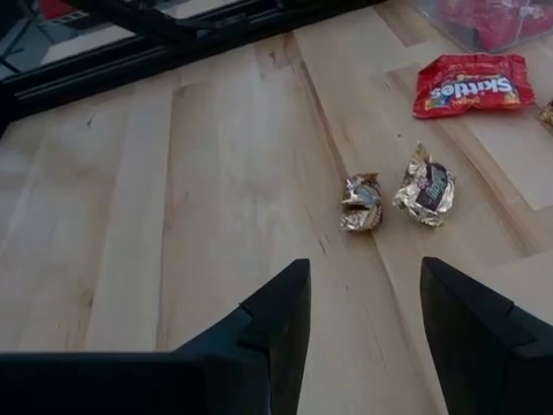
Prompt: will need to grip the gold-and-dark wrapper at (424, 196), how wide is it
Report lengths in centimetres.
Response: It's about 3.1 centimetres across.

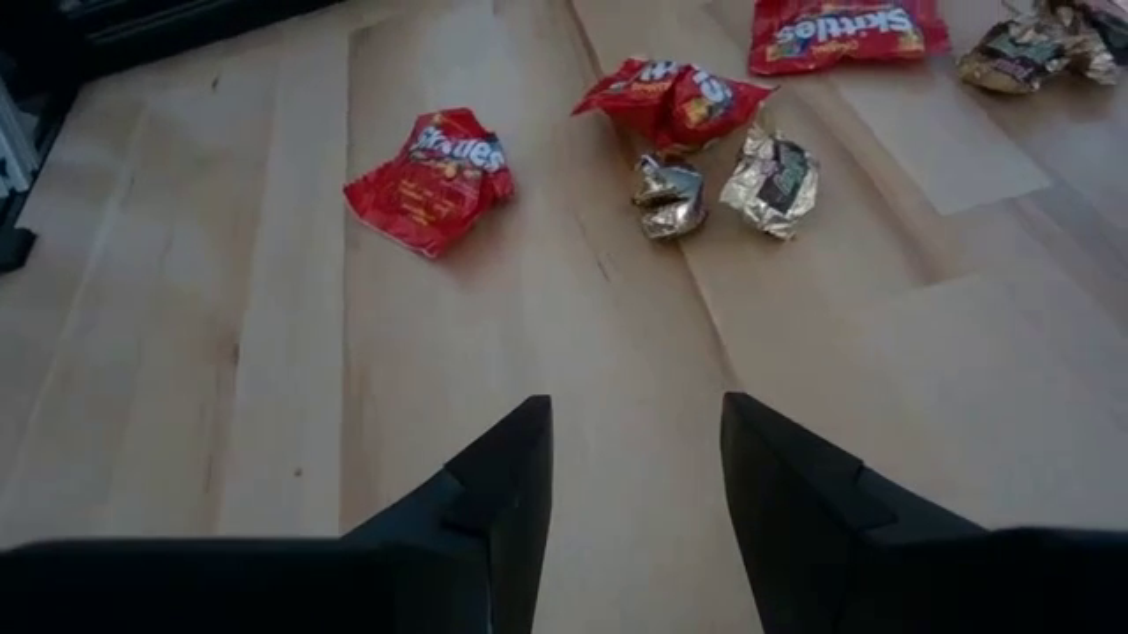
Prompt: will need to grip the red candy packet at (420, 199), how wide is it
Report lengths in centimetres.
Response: It's about 6.4 centimetres across.

